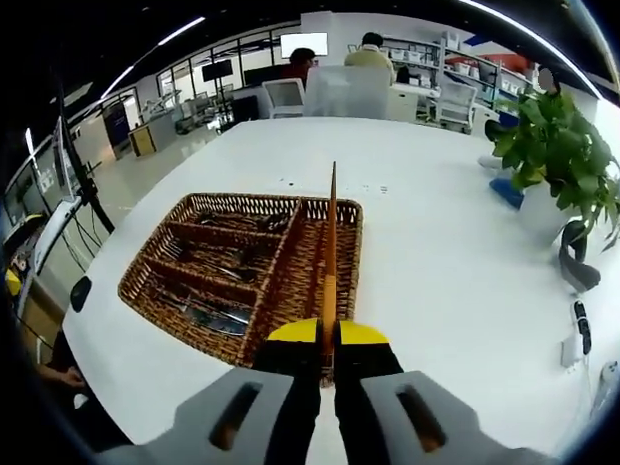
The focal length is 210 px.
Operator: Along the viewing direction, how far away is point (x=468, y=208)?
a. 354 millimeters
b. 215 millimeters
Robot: a
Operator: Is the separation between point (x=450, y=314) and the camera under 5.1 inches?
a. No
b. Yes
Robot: a
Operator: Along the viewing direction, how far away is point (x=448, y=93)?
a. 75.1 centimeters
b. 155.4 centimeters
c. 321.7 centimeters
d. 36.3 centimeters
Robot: b
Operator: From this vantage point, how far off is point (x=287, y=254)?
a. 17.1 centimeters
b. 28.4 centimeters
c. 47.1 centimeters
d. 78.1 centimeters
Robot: b
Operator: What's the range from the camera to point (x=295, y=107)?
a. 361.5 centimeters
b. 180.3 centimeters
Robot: b
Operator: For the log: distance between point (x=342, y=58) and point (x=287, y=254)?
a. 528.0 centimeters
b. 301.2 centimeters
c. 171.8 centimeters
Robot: a
